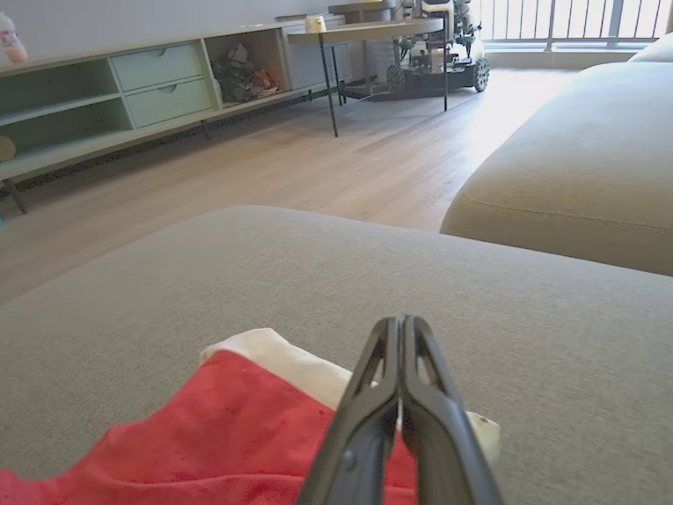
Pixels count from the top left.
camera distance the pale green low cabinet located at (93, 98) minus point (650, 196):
156.8 cm
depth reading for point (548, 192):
52.6 cm
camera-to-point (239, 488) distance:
17.0 cm
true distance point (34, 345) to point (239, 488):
26.7 cm
